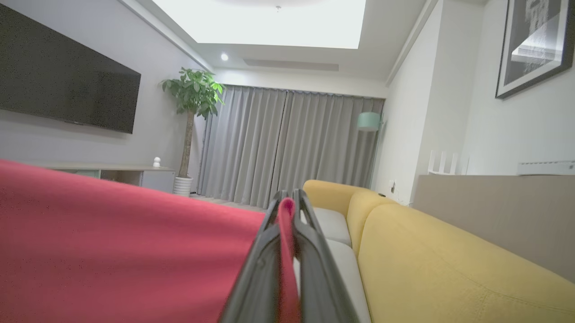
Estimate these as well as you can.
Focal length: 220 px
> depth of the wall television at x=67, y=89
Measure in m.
Estimated at 1.83 metres.
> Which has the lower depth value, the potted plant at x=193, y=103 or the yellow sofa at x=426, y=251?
The yellow sofa, by the look of it.
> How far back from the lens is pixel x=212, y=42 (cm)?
Around 314 centimetres.
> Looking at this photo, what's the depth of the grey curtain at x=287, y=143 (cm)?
It's about 370 centimetres away.
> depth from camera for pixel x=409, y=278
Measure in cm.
58 centimetres, roughly.
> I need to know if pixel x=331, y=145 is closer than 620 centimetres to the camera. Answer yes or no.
Yes.
